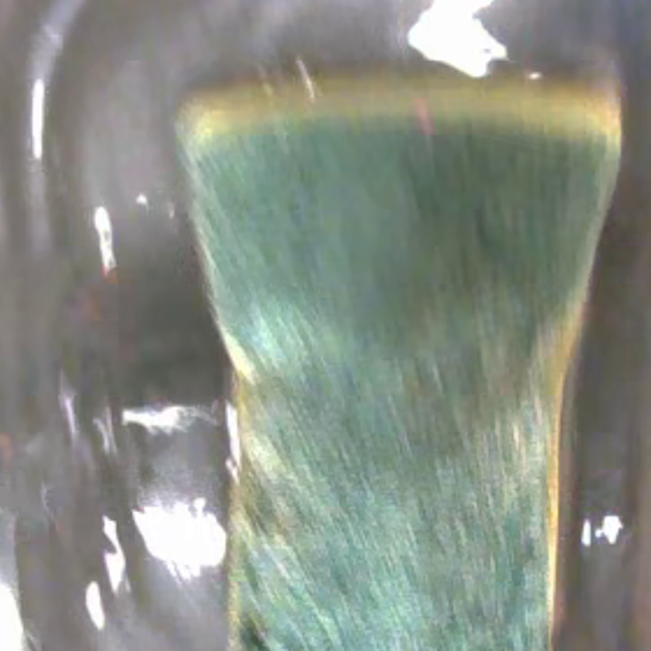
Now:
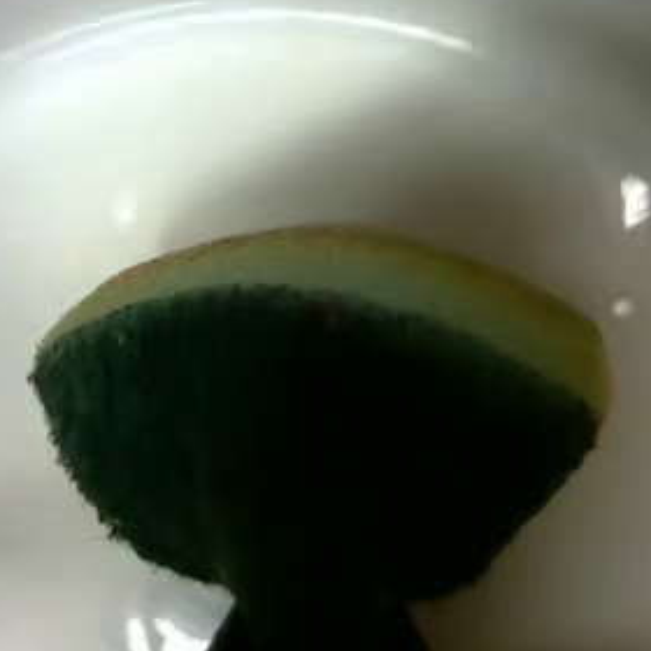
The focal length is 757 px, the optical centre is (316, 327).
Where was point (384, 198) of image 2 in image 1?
out of view
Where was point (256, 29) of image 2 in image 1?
out of view
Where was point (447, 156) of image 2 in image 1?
out of view
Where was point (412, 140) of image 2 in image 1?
out of view
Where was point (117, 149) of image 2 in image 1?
out of view
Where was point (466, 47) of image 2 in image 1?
out of view
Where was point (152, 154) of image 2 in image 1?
out of view
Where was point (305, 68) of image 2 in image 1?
out of view
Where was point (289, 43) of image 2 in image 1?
out of view
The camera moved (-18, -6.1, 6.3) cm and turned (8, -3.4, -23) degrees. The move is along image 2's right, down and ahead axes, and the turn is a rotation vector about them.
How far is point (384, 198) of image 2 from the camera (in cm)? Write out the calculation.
In image 1: out of view, so can't triangulate
Depth by eye: about 9.2 cm
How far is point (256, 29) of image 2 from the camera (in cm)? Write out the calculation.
In image 1: out of view, so can't triangulate
Depth by eye: about 9.3 cm
